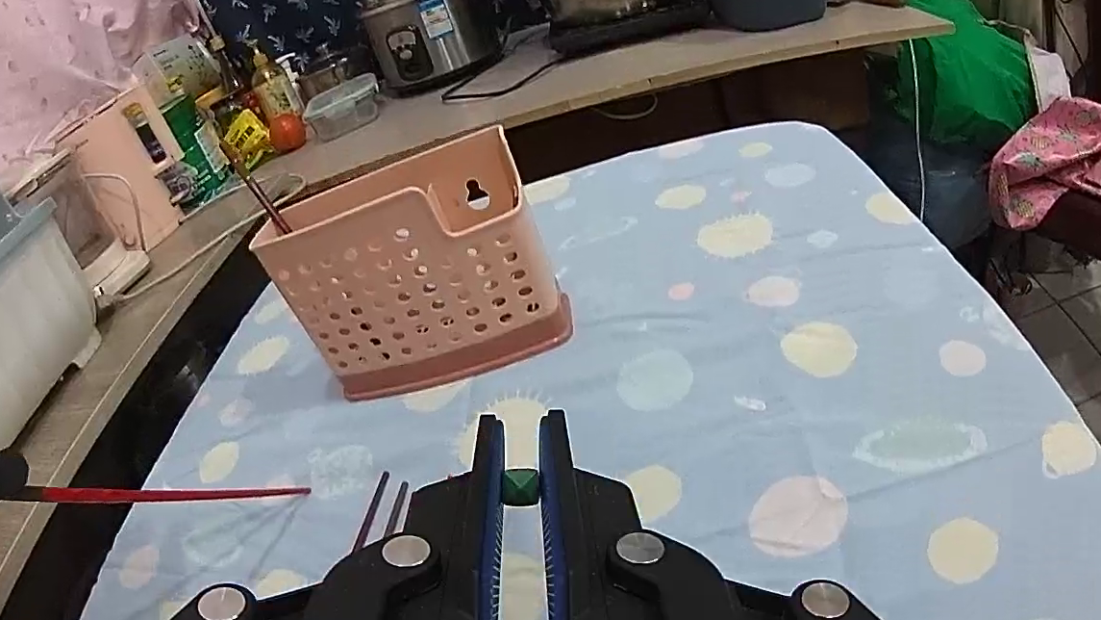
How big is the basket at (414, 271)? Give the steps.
True size ≈ 16.0 cm
Edge pixels: (371, 174), (449, 382)
Apparent size = √((449 - 371)² + (382 - 174)²) = 222 px
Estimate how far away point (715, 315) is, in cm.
38.1
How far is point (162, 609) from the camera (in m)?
0.32
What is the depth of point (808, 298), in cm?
36.0
